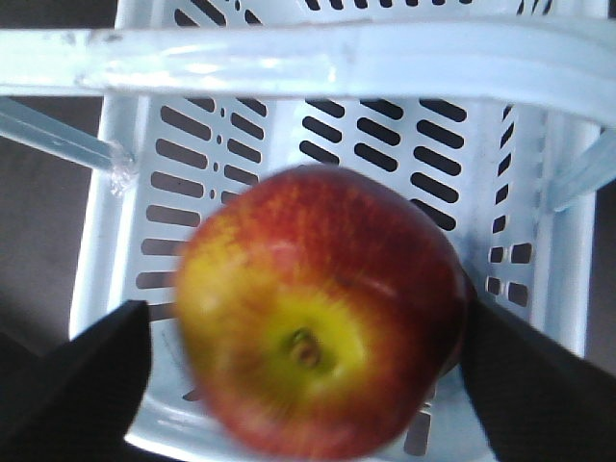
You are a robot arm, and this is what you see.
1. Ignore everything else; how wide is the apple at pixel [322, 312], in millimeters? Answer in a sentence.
The apple at pixel [322, 312] is roughly 67 millimeters across.
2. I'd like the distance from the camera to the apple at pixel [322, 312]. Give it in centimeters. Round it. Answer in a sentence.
The depth of the apple at pixel [322, 312] is 11 centimeters.
